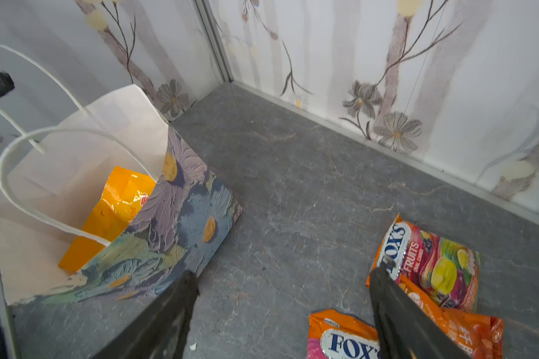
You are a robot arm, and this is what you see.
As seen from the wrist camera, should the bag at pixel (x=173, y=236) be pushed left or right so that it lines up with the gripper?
Right
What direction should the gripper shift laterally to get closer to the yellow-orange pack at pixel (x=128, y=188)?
Left
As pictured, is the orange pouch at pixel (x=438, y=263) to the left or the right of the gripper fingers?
Right
